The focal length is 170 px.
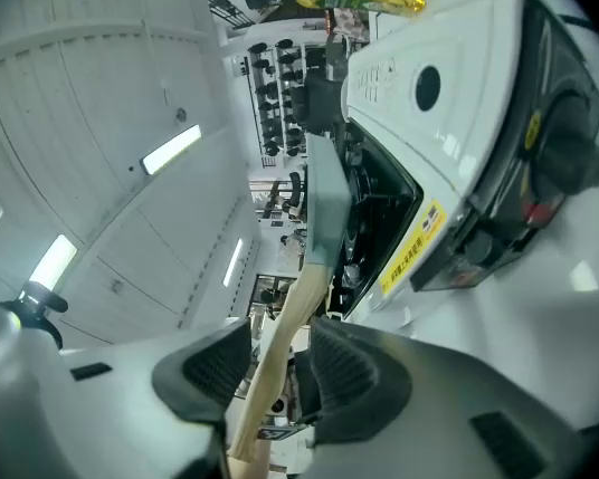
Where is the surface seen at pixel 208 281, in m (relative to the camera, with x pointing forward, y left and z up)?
(2.727, 1.623, -0.775)

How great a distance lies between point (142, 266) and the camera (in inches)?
59.44

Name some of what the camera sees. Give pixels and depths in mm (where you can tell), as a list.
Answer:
- yellow label (420, 242): 83 mm
- handle (279, 333)

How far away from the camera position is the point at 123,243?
4.090 feet

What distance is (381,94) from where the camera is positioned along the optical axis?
3.86 inches

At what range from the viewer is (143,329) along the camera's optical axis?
1.445 metres

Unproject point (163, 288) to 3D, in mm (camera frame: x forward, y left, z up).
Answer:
(1849, 1849, -693)

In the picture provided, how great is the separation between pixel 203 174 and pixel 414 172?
3.246m

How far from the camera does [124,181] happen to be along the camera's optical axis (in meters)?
1.189

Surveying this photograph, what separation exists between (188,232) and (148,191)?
1.089 meters

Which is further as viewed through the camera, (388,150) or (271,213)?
(271,213)

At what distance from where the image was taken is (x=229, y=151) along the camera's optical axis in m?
3.335

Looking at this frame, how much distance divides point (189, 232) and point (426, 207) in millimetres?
2934

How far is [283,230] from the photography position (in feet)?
13.583

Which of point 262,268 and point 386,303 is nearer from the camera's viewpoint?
point 386,303

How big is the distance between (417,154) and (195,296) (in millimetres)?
3241

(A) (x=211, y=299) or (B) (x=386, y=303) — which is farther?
(A) (x=211, y=299)

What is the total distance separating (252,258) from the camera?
4.037 meters
